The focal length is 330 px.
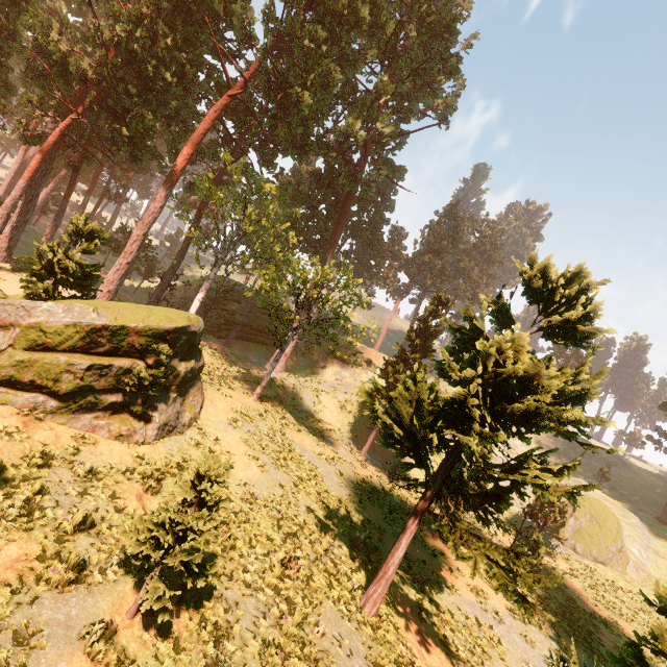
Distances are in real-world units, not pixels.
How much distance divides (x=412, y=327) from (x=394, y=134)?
18.8 meters

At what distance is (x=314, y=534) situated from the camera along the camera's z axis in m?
13.3

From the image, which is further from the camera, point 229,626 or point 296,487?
point 296,487

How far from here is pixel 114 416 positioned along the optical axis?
487 inches

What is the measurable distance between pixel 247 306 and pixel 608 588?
43.2 m

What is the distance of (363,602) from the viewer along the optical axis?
11.0 meters

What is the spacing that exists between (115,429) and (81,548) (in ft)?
16.4

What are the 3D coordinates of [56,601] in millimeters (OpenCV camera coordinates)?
(-5296, 5136, 6383)

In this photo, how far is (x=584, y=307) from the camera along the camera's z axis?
1160 cm

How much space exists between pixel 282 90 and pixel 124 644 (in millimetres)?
33728

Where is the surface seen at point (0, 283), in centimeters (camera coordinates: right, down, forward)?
(-2022, -301, 2025)

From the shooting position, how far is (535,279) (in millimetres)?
11469

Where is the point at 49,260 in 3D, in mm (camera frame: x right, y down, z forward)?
(-10032, -2596, 11781)

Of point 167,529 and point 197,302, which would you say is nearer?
point 167,529

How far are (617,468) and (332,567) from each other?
67.8 meters

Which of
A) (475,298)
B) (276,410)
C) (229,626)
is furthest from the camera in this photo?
(475,298)

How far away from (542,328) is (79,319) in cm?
1582

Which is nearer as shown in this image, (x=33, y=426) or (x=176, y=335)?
(x=33, y=426)

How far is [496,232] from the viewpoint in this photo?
65.0 m

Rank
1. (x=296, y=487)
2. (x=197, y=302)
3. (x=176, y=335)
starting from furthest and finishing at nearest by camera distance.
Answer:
(x=197, y=302) → (x=296, y=487) → (x=176, y=335)

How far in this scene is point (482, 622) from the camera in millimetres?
14969

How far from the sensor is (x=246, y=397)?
2034cm

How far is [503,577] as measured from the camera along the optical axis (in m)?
9.04
